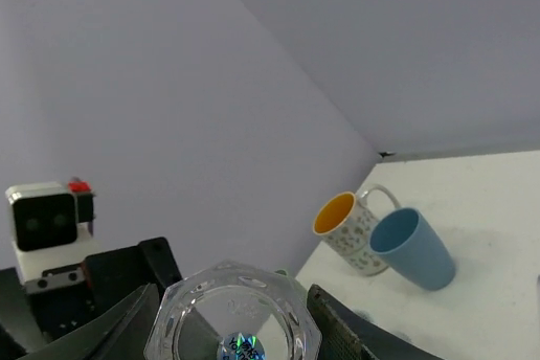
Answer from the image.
[INFO] gripper opening for the light blue cup (m): 0.069
